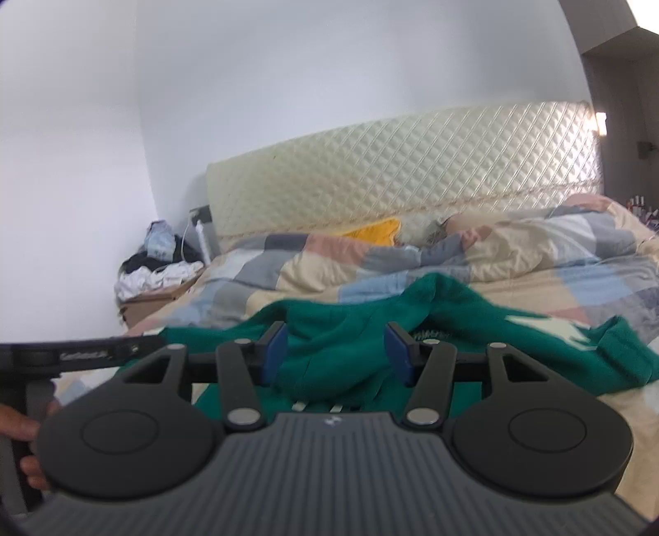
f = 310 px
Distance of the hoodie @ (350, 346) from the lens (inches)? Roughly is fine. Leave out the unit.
17

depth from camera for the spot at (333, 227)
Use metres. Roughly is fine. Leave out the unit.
1.24

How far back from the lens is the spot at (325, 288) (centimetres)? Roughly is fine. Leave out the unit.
85

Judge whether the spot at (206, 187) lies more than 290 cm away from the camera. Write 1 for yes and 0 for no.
0

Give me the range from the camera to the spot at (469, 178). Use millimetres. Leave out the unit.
1069

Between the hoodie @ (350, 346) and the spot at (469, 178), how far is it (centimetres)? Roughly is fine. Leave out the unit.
90

